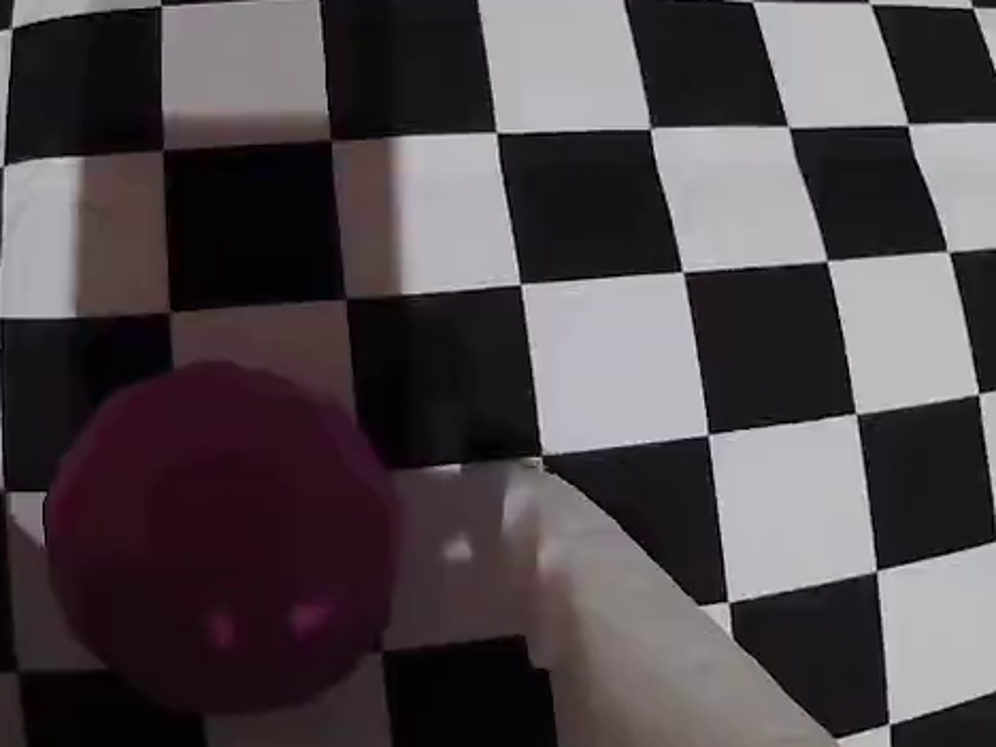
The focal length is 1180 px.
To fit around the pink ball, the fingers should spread 3.3 cm.
